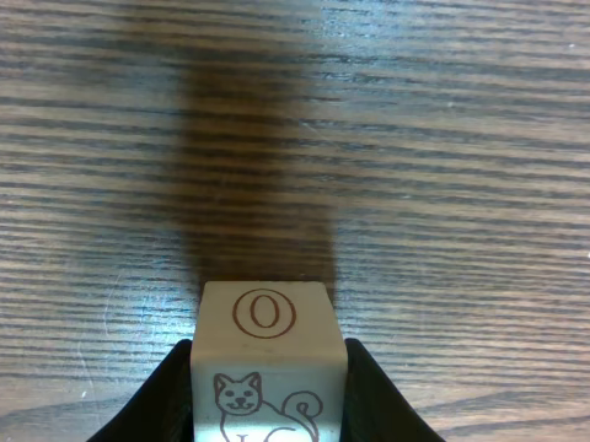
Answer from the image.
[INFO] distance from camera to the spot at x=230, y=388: 7.7 centimetres
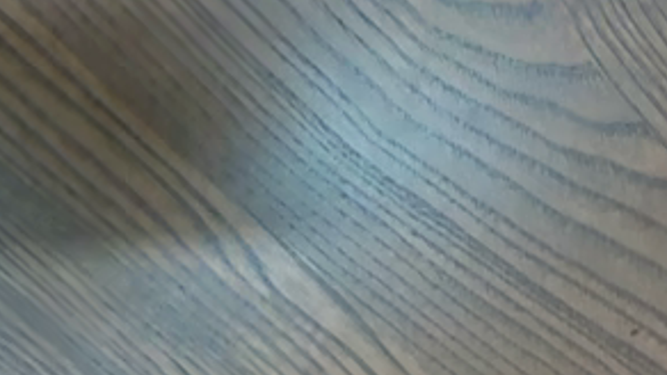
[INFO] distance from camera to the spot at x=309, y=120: 25.0 centimetres
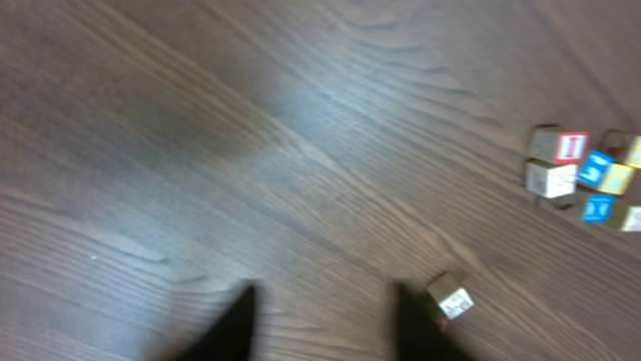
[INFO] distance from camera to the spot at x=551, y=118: 32.5 centimetres
